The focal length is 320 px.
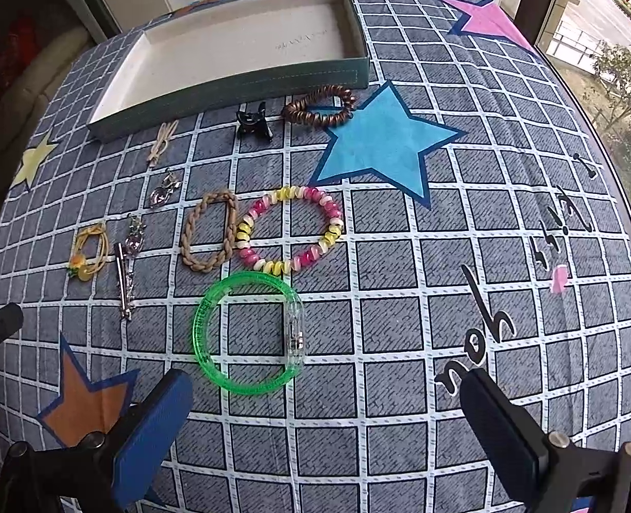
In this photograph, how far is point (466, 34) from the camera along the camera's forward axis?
291 millimetres

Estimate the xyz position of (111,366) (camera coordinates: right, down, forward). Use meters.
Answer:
(-0.160, 0.081, 0.198)

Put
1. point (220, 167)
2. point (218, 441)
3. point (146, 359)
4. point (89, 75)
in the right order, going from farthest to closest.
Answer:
point (89, 75)
point (220, 167)
point (146, 359)
point (218, 441)

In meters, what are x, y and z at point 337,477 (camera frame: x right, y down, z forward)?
(0.013, 0.135, 0.160)

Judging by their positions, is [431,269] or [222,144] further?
[222,144]

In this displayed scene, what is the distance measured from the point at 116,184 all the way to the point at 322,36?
0.27 m

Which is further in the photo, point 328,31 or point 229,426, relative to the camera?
point 328,31

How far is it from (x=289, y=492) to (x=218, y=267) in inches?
6.26

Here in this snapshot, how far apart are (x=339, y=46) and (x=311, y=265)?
246mm

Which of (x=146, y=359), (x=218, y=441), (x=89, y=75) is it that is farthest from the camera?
(x=89, y=75)

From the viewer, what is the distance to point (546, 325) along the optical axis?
17.5 centimetres

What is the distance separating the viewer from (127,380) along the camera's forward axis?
0.19 m

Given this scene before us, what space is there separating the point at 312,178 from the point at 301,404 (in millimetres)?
157

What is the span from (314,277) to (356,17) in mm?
273

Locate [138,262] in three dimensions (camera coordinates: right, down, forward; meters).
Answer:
(-0.141, 0.002, 0.225)

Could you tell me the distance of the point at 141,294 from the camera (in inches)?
8.46

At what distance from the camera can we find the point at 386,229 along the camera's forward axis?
0.21 meters

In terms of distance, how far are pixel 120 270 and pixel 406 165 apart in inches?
9.24

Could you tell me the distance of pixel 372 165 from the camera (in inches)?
9.04

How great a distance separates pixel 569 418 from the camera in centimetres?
14.9

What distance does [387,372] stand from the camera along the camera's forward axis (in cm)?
18.0

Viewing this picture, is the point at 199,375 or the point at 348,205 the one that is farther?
the point at 348,205

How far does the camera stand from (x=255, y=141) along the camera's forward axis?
0.822 feet
